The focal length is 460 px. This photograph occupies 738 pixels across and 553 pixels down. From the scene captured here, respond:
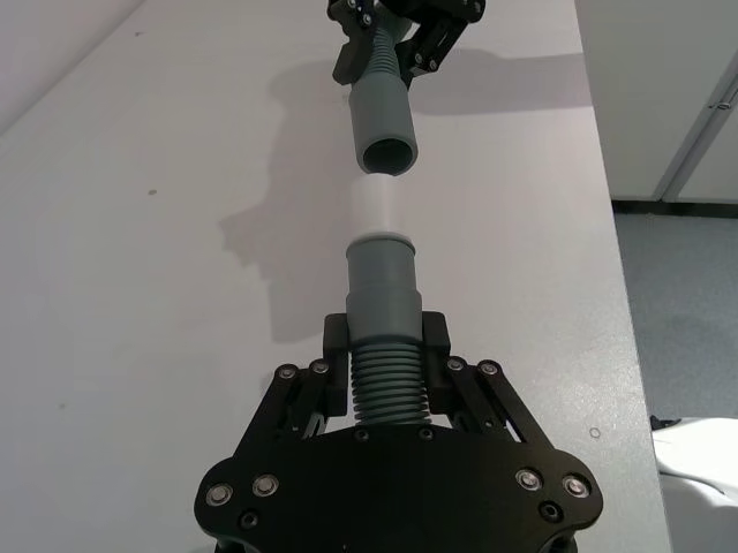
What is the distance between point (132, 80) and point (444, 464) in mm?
467

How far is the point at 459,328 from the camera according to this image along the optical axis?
0.253 meters

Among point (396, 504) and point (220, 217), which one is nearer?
point (396, 504)

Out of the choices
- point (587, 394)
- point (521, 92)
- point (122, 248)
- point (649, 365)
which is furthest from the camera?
point (649, 365)

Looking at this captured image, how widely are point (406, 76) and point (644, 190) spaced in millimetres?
1299

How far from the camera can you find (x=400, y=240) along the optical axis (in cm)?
17.4

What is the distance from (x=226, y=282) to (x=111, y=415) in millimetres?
96

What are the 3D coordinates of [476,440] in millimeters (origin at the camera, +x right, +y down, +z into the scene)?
(28, 42, 117)

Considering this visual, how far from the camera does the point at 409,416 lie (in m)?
0.152

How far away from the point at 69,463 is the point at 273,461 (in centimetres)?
17.2

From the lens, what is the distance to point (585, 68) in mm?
402

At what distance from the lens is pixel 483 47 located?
0.431 metres

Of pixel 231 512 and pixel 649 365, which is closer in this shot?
pixel 231 512

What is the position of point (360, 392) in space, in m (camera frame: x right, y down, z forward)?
(-0.003, 0.040, 0.158)

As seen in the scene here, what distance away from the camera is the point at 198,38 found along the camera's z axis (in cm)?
47.6

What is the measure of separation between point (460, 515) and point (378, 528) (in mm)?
18

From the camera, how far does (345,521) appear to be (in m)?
0.097

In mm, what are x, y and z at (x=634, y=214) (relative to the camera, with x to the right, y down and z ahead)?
(800, -188, 1348)

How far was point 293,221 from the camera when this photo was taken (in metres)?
0.312

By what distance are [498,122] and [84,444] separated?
1.149 ft

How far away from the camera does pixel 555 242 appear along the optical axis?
0.284 metres

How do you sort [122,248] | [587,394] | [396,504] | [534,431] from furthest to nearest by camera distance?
1. [122,248]
2. [587,394]
3. [534,431]
4. [396,504]
